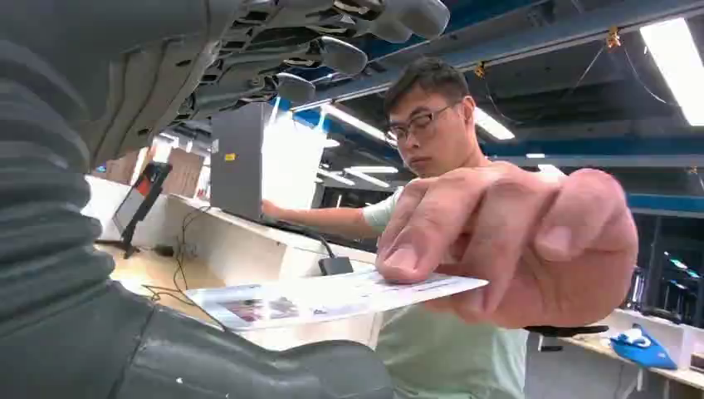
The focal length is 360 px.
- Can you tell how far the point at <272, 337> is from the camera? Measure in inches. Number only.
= 20.0
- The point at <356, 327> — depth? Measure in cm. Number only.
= 58.8
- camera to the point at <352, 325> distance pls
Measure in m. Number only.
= 0.584
